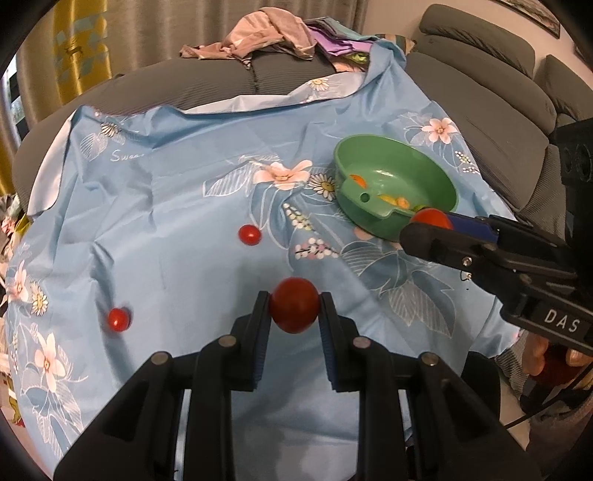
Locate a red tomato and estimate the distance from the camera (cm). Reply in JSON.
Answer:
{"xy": [294, 305], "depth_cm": 10.2}

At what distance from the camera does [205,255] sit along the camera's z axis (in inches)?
10.65

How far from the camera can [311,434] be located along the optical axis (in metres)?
0.147

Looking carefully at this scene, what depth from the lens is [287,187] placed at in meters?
0.307

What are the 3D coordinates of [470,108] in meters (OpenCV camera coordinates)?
(0.587, -0.452, 0.498)

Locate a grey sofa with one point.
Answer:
(482,111)

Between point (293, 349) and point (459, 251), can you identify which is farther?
point (293, 349)

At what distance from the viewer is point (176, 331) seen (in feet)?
0.679

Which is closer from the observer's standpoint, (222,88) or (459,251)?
(459,251)

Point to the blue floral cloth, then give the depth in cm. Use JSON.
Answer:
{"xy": [178, 207], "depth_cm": 29.0}

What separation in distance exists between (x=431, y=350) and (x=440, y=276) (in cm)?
10.9

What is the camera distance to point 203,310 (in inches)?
8.93

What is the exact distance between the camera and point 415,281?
26.3cm

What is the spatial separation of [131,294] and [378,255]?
32.6 cm

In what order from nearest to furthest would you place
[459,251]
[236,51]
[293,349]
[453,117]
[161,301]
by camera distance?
1. [459,251]
2. [293,349]
3. [161,301]
4. [236,51]
5. [453,117]

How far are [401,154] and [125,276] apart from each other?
1.601ft

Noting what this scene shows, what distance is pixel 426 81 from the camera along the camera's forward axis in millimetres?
551

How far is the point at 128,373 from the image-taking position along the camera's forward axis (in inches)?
6.22

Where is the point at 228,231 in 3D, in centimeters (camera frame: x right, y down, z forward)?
(-9.3, -1.5, 29.6)

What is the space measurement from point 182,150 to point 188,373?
0.484 metres
